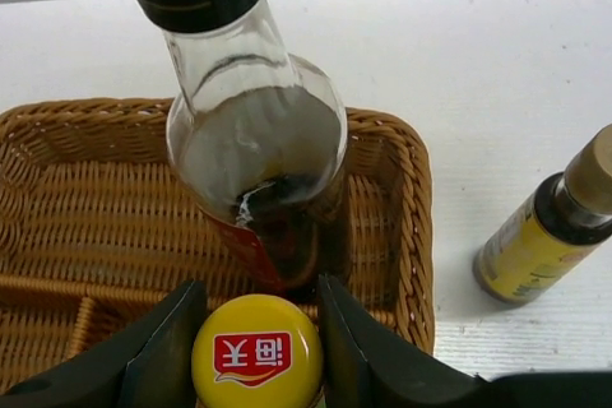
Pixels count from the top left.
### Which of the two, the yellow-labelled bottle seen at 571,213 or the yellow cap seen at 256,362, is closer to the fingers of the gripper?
yellow cap

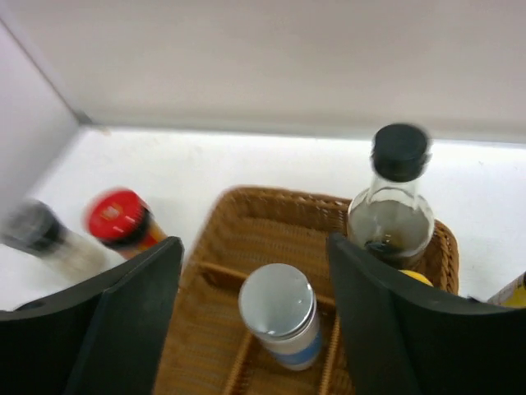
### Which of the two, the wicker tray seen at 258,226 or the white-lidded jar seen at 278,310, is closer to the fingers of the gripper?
white-lidded jar

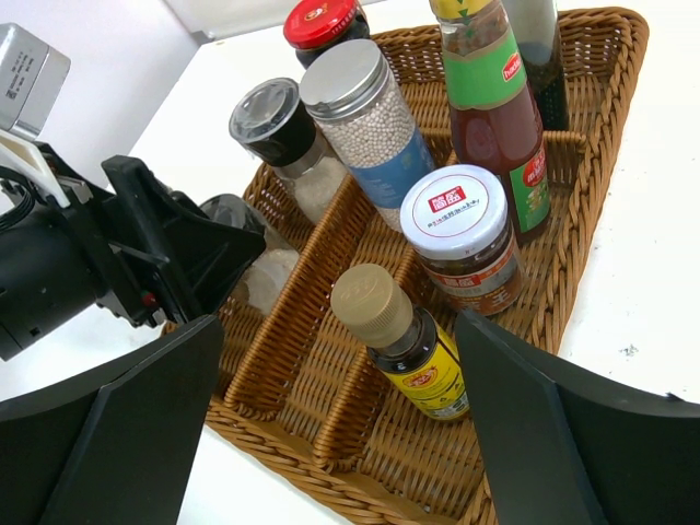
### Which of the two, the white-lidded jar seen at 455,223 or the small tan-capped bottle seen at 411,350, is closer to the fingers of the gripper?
small tan-capped bottle

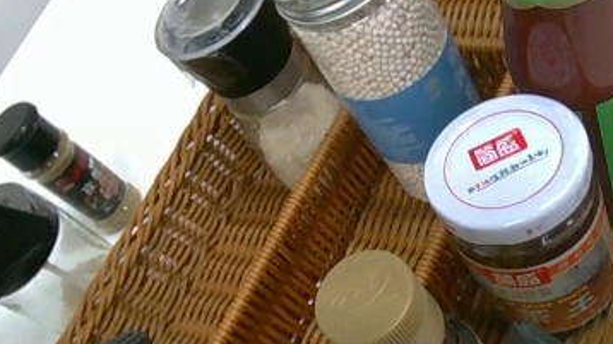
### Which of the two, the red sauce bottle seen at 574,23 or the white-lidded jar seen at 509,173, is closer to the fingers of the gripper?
white-lidded jar

